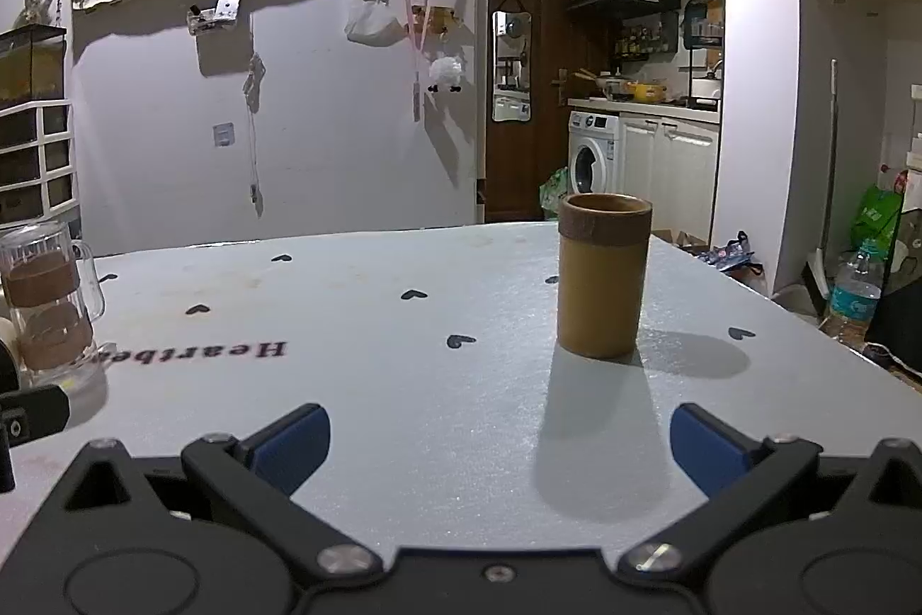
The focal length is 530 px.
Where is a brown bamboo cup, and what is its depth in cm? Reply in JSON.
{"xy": [605, 276], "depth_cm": 39.0}
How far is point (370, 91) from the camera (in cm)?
123.6
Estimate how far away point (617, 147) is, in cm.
279.4
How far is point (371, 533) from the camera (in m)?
0.24
